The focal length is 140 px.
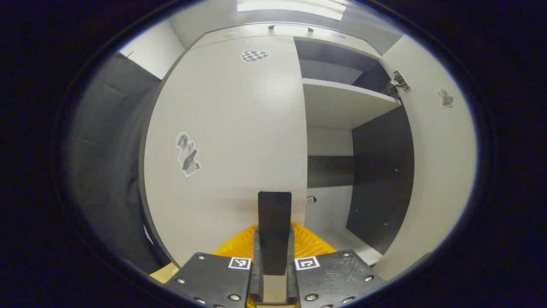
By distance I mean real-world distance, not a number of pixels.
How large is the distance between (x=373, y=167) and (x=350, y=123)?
16.7 centimetres

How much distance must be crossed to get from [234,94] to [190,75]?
115 mm

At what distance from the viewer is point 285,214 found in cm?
11.1

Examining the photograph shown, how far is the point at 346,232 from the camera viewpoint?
0.385m

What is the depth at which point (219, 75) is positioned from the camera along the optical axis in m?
0.169

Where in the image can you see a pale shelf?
[342,102]

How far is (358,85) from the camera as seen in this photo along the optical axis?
1.059ft

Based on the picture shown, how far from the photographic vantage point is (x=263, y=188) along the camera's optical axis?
0.161m

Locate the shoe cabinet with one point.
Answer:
(295, 32)

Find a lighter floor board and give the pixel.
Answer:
(354, 247)

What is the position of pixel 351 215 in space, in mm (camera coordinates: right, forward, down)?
(297, 406, 254)

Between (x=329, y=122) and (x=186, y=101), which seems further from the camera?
(x=329, y=122)

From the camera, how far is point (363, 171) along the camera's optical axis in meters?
0.368

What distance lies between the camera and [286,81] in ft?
0.555

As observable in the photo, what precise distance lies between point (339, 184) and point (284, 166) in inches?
13.61

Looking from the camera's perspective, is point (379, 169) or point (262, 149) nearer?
point (262, 149)

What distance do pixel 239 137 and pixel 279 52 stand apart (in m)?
0.188

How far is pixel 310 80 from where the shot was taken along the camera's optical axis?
0.571ft

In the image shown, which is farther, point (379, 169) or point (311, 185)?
point (311, 185)

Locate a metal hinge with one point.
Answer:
(398, 83)

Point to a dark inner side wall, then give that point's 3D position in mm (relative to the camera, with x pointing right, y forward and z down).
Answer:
[380, 171], at (299, 289, 48)

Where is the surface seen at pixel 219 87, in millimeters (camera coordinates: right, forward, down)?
(-78, 167, -115)
